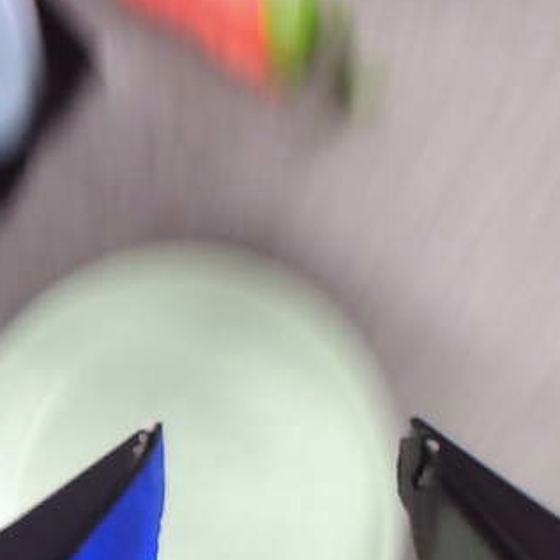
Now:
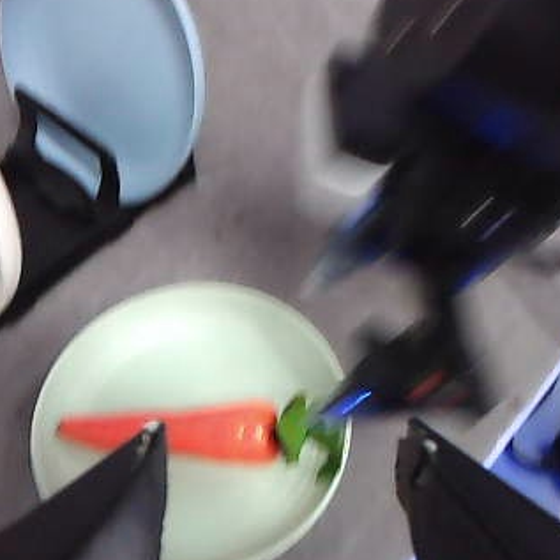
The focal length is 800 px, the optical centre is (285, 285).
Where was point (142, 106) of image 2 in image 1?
out of view
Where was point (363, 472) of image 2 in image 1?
hidden
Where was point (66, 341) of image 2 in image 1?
out of view
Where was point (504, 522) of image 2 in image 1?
on the gripper
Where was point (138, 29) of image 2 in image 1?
out of view
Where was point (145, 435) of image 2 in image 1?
on the gripper
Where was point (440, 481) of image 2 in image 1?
on the gripper
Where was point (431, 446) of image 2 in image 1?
on the gripper
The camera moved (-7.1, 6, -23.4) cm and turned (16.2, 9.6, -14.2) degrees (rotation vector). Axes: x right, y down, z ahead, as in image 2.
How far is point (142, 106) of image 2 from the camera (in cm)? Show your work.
In image 1: out of view, so can't triangulate
Depth by eye ≈ 58.0 cm
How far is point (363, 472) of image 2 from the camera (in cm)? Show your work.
In image 1: hidden, so can't triangulate
Depth by eye ≈ 51.5 cm
